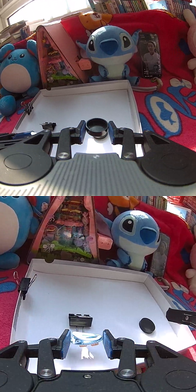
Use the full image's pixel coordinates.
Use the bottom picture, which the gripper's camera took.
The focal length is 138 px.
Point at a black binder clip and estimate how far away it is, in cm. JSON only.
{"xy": [81, 320], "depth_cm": 19.8}
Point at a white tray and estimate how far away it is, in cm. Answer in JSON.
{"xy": [147, 279], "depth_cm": 35.0}
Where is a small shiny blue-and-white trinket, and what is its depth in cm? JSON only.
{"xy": [86, 338], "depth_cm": 14.7}
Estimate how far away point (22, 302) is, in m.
0.195
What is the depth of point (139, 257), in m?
0.338
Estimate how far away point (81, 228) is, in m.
0.281
